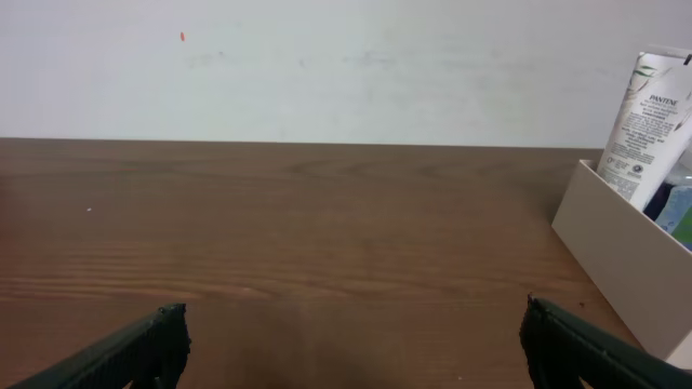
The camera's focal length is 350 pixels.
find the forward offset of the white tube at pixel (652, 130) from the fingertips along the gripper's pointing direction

approximately 238 mm

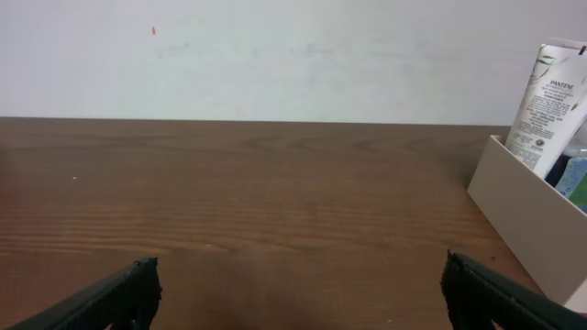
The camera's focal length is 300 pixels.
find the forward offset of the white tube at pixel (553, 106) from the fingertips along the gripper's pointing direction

approximately 239 mm

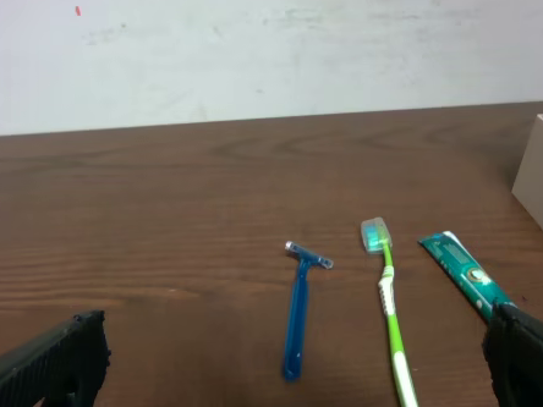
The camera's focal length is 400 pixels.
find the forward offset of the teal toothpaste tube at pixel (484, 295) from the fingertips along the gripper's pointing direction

approximately 159 mm

